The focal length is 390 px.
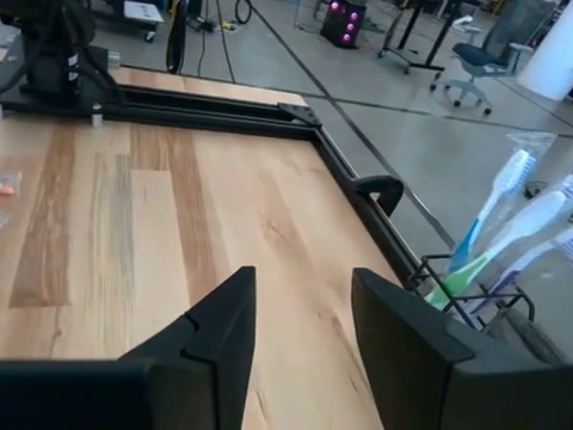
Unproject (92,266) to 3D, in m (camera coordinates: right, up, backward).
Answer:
(-0.162, -0.043, -0.315)

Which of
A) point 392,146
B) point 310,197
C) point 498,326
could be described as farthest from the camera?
point 392,146

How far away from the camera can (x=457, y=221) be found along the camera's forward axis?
2304 mm

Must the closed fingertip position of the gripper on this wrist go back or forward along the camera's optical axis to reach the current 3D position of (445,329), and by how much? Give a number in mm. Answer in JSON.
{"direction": "back", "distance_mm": 39}

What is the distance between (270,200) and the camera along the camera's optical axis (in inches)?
18.29

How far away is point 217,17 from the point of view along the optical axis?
3.895 m

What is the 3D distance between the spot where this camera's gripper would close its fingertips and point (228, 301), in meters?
0.034

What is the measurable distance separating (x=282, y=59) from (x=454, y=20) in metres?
2.361

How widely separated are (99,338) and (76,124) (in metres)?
0.303

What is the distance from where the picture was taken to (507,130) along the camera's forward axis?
3993 millimetres

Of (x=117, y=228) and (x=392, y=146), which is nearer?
(x=117, y=228)

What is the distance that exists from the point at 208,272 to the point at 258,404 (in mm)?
123

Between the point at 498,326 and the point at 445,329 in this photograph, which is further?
the point at 498,326

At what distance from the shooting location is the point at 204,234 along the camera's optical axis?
15.19 inches

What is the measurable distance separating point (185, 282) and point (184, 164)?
0.606 feet

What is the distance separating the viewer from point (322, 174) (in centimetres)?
54.7

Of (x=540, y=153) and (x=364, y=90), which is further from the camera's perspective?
(x=364, y=90)

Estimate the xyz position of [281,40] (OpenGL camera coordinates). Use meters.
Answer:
(-0.064, 1.890, -4.185)

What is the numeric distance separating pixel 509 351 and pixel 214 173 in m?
0.432

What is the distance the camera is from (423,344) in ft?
0.220

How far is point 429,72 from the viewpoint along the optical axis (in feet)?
16.241

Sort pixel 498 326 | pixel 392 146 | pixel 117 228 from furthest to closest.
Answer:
pixel 392 146
pixel 117 228
pixel 498 326

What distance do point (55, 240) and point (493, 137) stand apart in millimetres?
4057

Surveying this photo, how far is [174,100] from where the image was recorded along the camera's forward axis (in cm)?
55.3

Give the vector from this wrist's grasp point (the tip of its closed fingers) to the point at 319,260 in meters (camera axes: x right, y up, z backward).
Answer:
(0.029, -0.029, -0.298)

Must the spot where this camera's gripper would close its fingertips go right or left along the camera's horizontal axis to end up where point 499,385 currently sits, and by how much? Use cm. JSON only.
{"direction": "right", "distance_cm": 2.2}

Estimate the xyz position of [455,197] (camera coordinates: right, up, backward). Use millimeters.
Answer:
(1079, 111, -2538)
